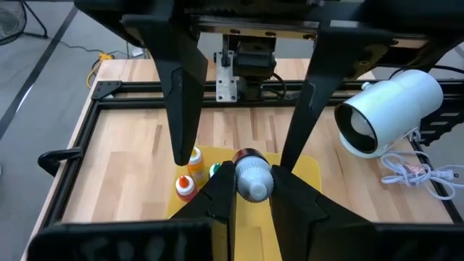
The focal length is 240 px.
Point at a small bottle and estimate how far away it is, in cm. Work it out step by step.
Pixel: (185, 188)
Opposite edges: (177, 192), (194, 183)
Apparent size = √((194 - 177)² + (192 - 183)²) = 19 px
True size ≈ 2.9 cm
Distance from the camera = focal length · true size / apparent size = 240 · 2.9 / 19 = 36.6 cm
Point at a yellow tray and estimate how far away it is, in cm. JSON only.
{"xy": [257, 246], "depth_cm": 40.6}
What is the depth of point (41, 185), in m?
1.34
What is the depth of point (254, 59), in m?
0.45
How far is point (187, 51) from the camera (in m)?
0.13
